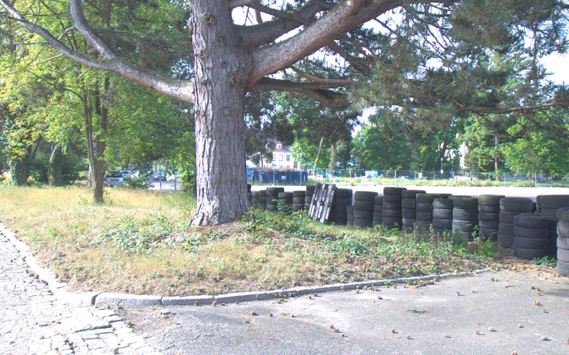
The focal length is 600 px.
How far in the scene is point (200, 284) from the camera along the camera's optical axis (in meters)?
7.46

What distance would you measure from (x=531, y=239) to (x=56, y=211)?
13.7 m

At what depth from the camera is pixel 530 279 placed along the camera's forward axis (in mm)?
8656

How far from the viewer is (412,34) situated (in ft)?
22.5

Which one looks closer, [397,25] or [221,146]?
[397,25]

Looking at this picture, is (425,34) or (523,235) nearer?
(425,34)

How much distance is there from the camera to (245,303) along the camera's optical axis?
6.99 meters

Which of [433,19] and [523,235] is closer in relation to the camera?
[433,19]

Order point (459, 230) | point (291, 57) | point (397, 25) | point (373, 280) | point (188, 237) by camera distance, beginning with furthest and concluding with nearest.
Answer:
point (459, 230) > point (291, 57) > point (188, 237) > point (373, 280) > point (397, 25)

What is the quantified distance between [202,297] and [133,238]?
459 cm

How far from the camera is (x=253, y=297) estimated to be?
7.22 meters

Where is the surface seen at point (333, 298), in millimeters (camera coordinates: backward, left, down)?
(-7352, -602, 1418)

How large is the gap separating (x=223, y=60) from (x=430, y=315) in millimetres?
6255

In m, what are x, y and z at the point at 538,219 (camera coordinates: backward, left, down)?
(-10.62, -4.56, 0.73)

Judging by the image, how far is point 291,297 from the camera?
24.2 feet

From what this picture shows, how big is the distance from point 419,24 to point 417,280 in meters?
3.40

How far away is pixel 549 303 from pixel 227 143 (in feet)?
19.9

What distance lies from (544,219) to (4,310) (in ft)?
28.3

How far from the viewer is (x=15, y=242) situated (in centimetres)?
1393

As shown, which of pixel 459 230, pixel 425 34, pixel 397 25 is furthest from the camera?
pixel 459 230

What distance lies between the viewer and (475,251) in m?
11.0

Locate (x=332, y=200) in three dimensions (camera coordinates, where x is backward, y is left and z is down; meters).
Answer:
(-17.83, -1.42, 0.64)

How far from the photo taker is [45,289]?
26.5 ft
